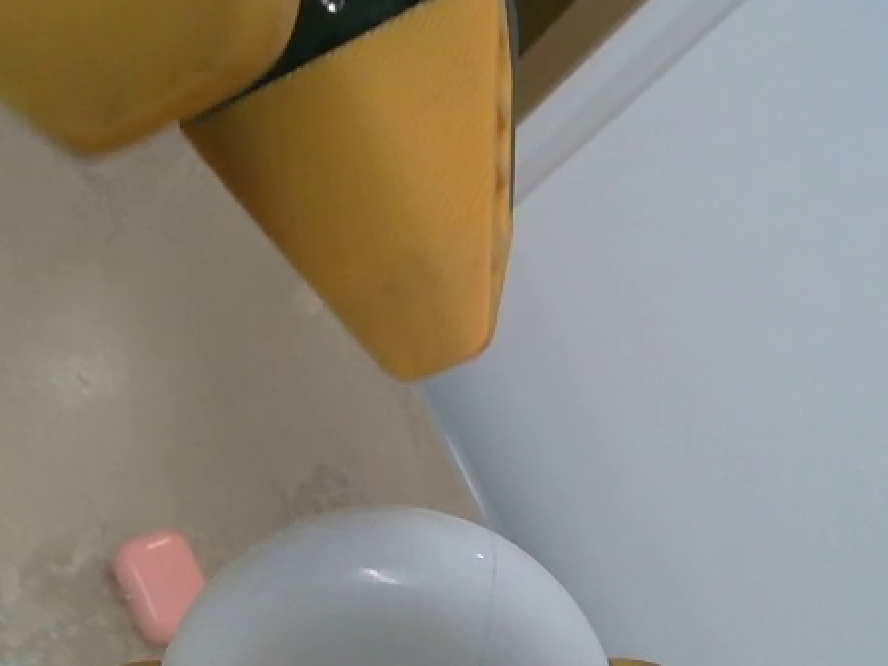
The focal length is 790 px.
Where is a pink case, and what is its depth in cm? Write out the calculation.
Position in the image: (158, 573)
Endpoints: (127, 601), (199, 569)
Apparent size = √((199 − 127)² + (601 − 569)²) = 79 px
Physical size ≈ 4.1 cm
Distance from the camera = focal length × physical size ÷ apparent size = 790 × 4.1 ÷ 79 = 41.0 cm
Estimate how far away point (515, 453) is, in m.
0.760
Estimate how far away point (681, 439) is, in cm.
64.9
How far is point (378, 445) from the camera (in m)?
0.631
